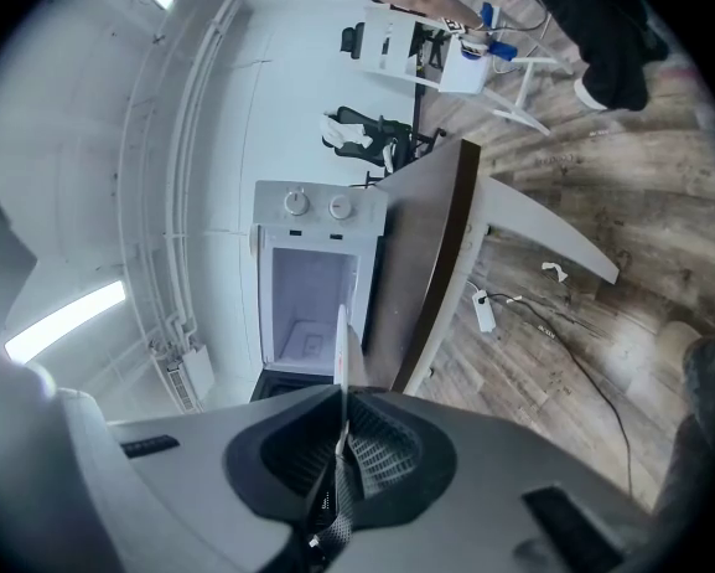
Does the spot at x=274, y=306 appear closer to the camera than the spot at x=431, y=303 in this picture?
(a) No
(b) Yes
a
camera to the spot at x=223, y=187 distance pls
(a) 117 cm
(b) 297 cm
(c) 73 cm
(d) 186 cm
d
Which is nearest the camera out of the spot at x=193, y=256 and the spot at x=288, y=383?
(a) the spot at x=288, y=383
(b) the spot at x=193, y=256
a
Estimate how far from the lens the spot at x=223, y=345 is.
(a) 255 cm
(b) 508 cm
a
